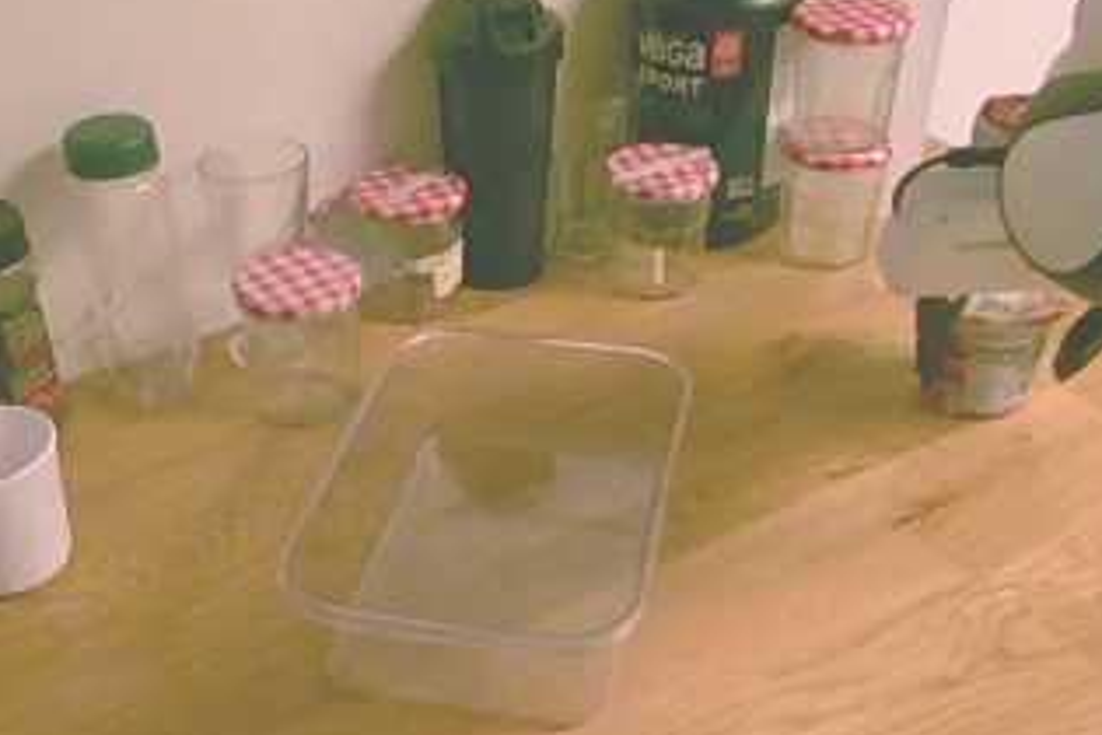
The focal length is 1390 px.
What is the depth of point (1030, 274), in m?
0.771
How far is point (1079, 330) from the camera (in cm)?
84.5
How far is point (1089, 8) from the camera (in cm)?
64.4
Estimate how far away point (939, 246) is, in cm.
75.1
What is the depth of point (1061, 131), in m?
0.565
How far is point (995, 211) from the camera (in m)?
0.729
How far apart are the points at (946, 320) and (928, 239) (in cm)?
8.3
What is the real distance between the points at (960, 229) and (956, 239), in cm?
1.1
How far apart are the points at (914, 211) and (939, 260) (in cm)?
3.6
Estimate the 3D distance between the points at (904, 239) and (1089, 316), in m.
0.164
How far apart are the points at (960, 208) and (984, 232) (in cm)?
3.0
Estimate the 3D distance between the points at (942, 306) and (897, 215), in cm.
7.4
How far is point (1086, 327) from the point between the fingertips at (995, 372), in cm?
5.9
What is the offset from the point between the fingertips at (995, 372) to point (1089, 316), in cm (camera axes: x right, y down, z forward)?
3.9, -3.0, -4.2
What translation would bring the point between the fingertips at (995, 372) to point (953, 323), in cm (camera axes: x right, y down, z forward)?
-4.9, -2.4, -5.8
